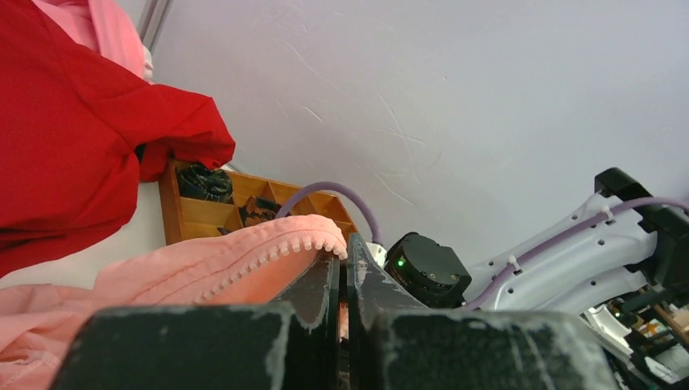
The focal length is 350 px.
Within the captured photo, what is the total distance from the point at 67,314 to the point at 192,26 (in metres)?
0.60

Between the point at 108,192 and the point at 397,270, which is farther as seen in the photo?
the point at 108,192

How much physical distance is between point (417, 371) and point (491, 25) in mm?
684

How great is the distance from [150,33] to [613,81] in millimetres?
867

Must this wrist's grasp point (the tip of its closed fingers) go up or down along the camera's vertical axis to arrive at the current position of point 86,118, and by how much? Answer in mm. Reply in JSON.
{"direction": "up", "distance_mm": 92}

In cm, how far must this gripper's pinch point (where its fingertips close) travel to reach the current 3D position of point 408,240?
16.1

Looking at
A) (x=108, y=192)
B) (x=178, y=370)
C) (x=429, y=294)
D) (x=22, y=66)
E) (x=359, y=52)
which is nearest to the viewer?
(x=178, y=370)

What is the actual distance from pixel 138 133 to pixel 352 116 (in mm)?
412

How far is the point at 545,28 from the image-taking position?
58.1cm

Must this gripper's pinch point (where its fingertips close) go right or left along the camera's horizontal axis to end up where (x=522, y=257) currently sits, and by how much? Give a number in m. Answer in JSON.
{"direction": "right", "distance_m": 0.174}

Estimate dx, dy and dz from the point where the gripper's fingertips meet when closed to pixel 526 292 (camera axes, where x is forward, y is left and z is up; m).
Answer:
(0.186, -0.172, -0.074)

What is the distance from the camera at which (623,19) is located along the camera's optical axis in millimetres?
556

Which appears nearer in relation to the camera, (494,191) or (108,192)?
(108,192)

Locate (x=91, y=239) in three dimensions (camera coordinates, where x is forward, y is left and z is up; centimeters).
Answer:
(39.3, 29.3, -4.9)

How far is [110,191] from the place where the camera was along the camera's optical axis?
35.4 centimetres

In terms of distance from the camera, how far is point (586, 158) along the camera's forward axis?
0.64 m

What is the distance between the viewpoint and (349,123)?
2.306 ft

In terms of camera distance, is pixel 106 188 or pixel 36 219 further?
pixel 106 188

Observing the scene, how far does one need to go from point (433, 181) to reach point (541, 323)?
2.290ft

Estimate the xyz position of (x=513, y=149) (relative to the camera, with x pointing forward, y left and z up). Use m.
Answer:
(0.661, -0.308, 0.088)

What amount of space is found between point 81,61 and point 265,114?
0.40 meters

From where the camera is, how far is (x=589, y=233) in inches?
13.11

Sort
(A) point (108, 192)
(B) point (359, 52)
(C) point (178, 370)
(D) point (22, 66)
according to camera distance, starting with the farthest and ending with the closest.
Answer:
(B) point (359, 52) > (A) point (108, 192) > (D) point (22, 66) > (C) point (178, 370)

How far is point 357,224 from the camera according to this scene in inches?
30.34

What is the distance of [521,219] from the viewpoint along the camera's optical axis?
2.317ft

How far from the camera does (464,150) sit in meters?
0.68

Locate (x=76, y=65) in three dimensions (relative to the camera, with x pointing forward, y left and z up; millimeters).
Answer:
(333, 262, 125)
